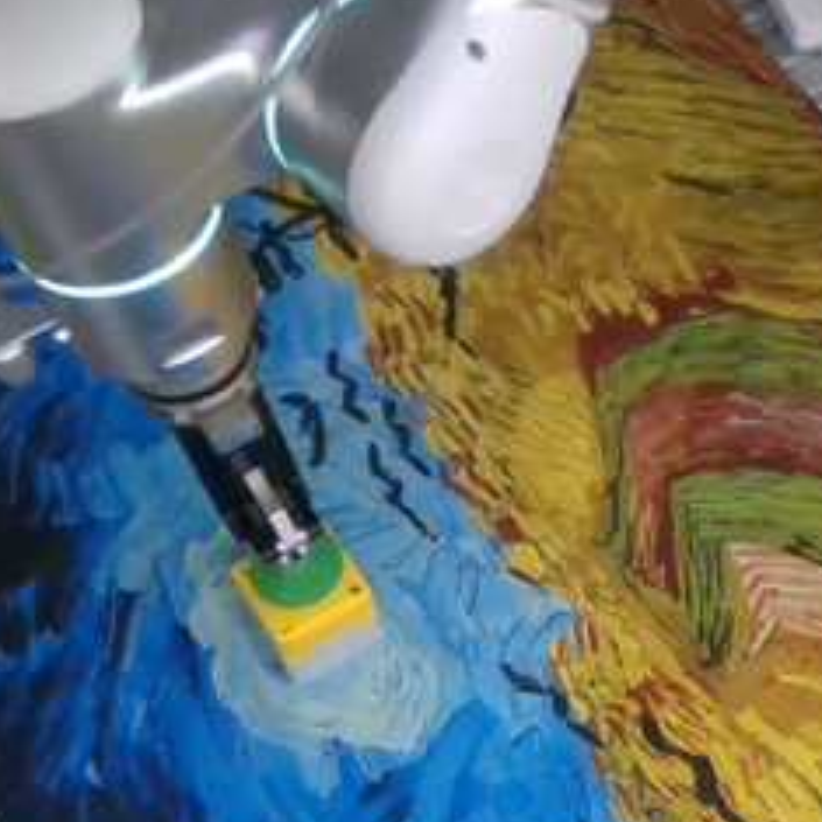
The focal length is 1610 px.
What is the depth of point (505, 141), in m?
0.674
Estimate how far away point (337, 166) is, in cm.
67.0
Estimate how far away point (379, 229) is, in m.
0.674
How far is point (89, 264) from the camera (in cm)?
72.2
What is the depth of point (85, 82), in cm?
64.6
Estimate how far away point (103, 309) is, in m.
0.760
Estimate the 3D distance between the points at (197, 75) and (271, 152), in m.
0.049
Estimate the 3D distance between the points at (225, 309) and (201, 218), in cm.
5.7
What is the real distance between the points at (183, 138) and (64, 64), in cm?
6.4
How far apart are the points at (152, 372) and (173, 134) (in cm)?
14.5
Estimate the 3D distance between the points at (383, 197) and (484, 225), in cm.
5.4
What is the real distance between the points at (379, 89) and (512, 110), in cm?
5.4
